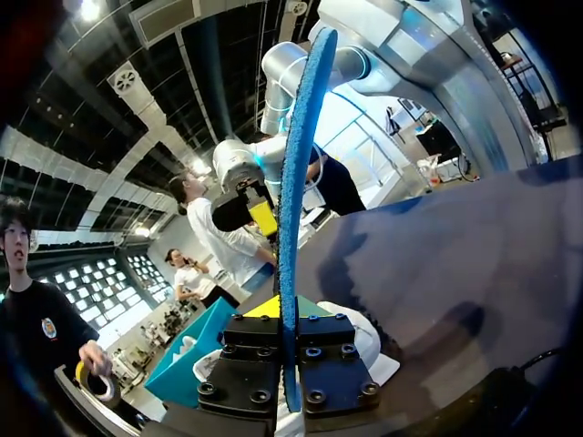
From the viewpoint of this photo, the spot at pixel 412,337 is 0.17 meters away.
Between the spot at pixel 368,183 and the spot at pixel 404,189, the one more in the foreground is the spot at pixel 404,189.
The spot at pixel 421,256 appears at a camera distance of 0.28 meters.
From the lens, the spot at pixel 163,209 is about 6.82 meters away.
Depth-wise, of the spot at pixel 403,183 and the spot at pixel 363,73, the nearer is the spot at pixel 363,73.
